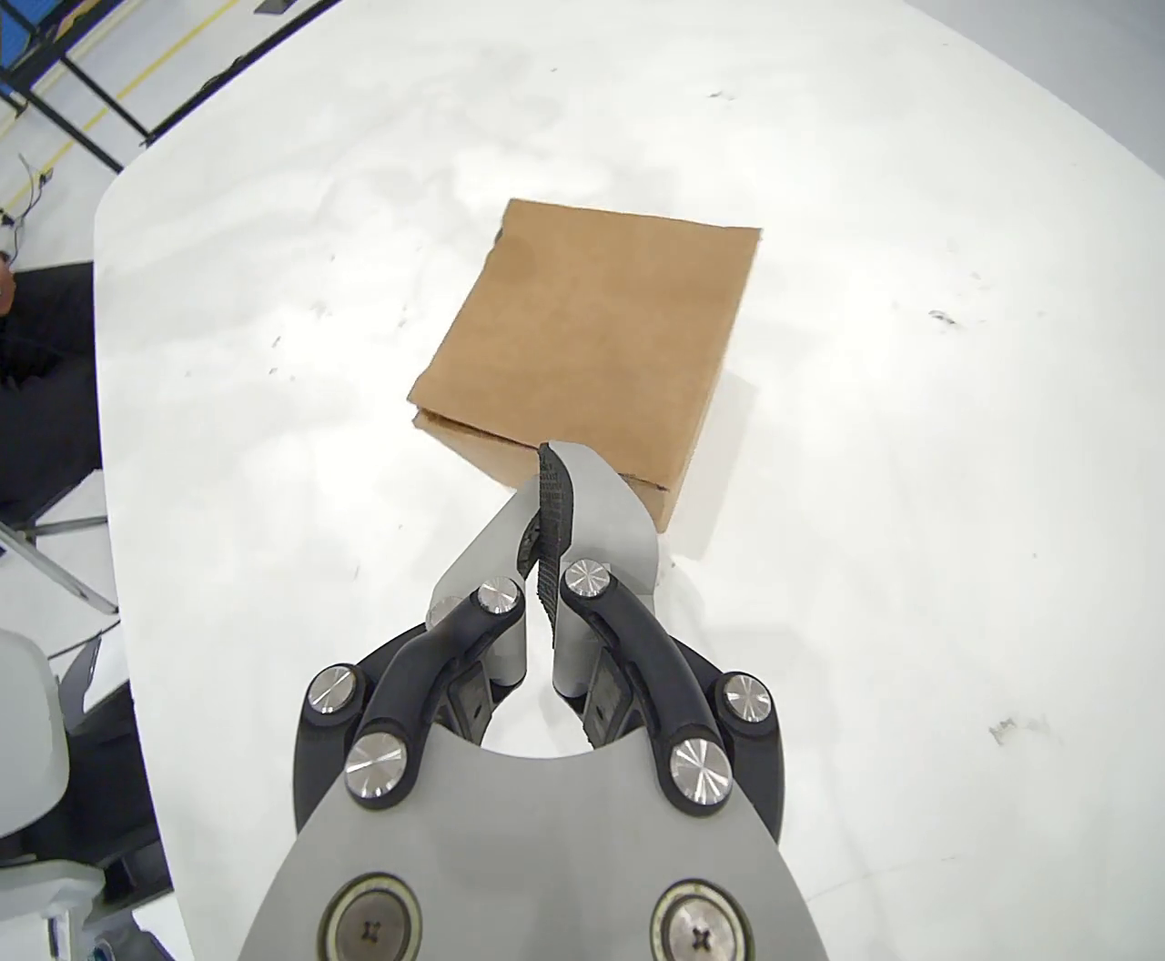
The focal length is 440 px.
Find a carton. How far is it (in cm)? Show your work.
Position in the image: (593, 335)
Edges: (461, 306), (717, 383)
Size in pixels = sqrt((717 - 461)^2 + (383 - 306)^2) = 267 px
True size ≈ 8.0 cm
Depth = focal length * true size / size in pixels = 440 * 8.0 / 267 = 13.2 cm
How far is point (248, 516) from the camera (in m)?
0.244
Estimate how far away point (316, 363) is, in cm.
26.0
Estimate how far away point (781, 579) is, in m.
0.165
